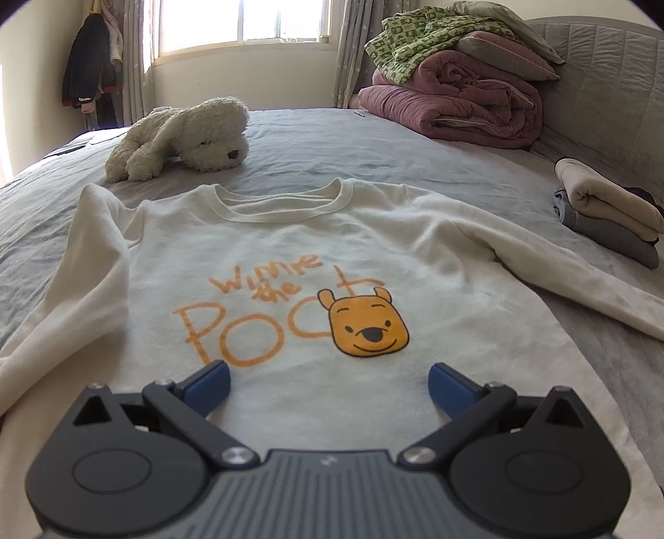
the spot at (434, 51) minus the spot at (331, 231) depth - 42 cm
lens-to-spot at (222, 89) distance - 186 cm
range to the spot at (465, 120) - 75 cm
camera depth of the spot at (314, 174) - 39 cm
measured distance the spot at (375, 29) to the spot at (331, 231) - 232 cm
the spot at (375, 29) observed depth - 162 cm
